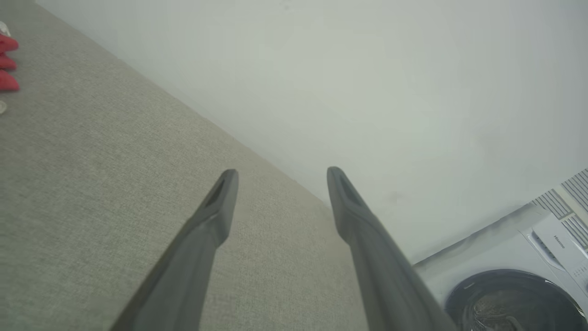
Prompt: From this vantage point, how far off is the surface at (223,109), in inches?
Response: 23.6 inches

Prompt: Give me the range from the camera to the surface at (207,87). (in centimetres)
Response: 56.2 centimetres

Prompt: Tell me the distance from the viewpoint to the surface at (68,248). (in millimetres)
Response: 154 millimetres

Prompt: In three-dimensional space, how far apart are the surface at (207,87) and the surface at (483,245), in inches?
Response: 51.5 inches

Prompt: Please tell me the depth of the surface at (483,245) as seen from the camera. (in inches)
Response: 39.2 inches

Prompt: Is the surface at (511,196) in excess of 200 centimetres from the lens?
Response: No

